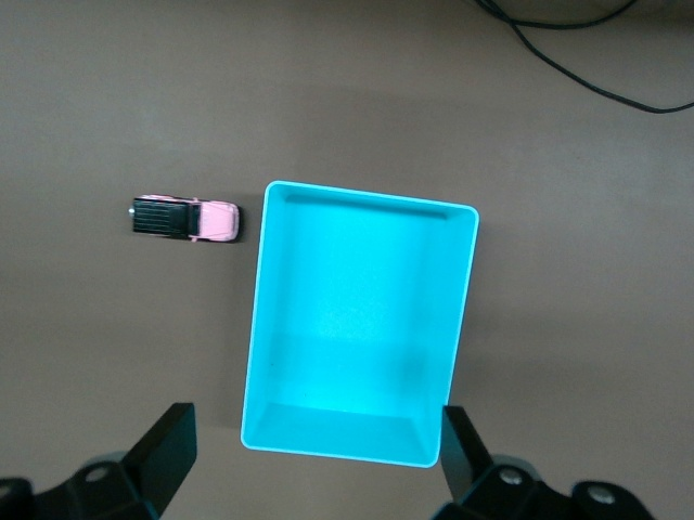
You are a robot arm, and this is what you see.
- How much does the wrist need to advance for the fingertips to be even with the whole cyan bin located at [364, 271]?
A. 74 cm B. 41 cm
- B
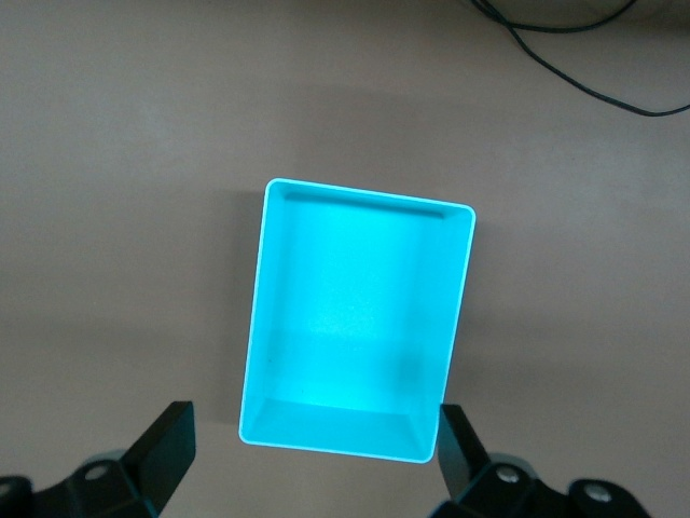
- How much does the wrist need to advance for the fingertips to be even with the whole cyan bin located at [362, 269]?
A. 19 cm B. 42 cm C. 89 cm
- B
